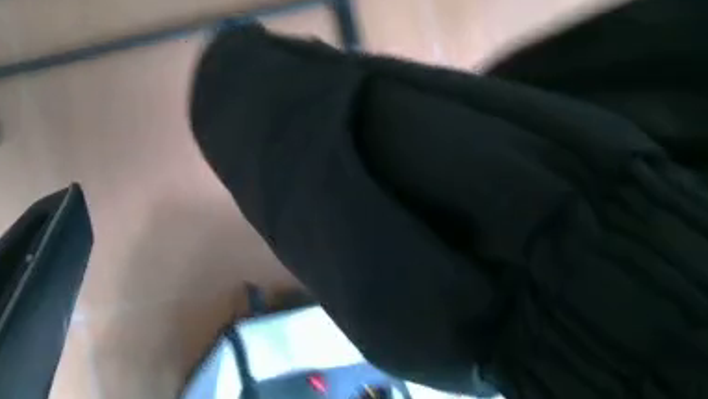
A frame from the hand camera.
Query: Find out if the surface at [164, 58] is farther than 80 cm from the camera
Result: yes
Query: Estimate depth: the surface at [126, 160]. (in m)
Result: 1.162 m
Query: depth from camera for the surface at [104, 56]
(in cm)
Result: 115.2 cm
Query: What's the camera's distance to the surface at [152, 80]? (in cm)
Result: 117.5 cm
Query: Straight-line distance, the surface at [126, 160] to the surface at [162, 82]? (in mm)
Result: 169 mm
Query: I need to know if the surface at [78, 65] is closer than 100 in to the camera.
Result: yes
